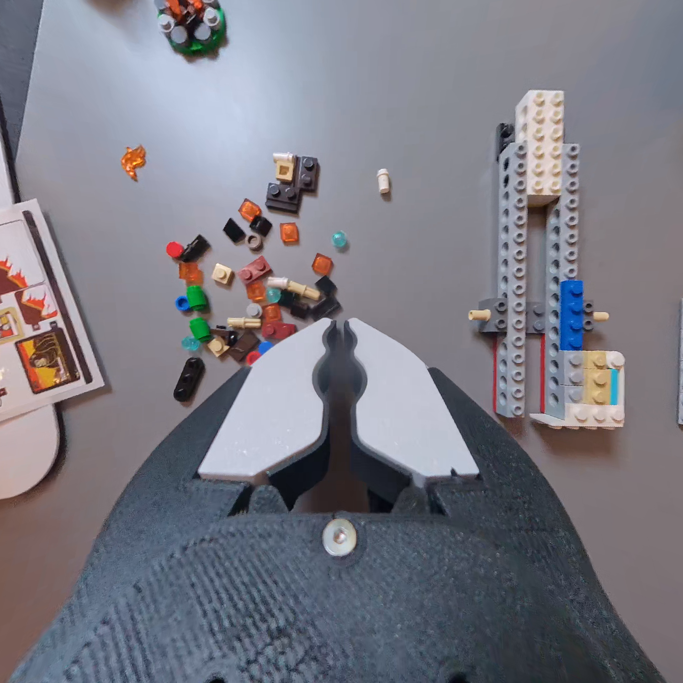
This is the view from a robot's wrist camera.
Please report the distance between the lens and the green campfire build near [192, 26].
140 mm
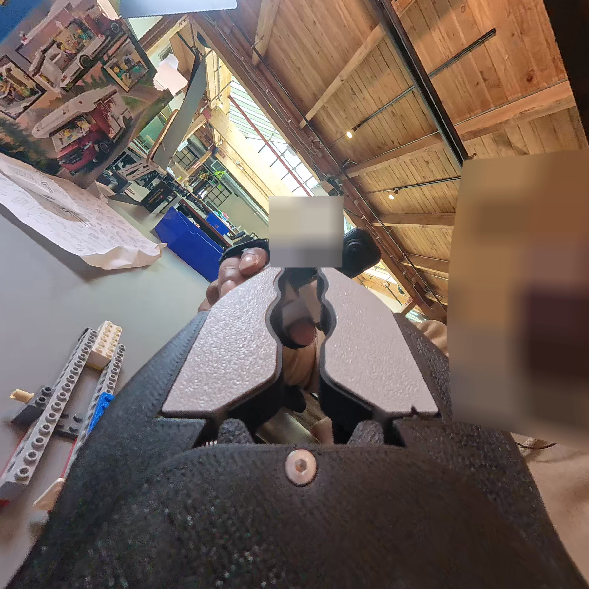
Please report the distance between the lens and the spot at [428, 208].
4283 mm
